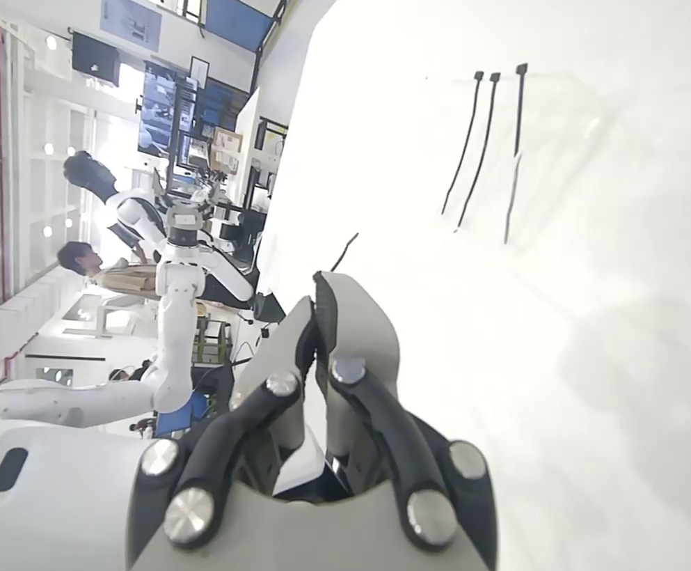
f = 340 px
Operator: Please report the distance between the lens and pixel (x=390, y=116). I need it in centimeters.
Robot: 38.5 cm
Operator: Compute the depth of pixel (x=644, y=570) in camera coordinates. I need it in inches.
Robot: 5.4 in
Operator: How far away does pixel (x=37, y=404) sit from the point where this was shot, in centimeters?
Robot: 53.0 cm
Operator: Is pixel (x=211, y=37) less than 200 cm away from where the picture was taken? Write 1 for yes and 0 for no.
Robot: 0
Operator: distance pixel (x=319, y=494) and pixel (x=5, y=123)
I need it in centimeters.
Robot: 686.4 cm
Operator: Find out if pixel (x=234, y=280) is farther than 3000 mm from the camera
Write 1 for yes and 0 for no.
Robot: 0
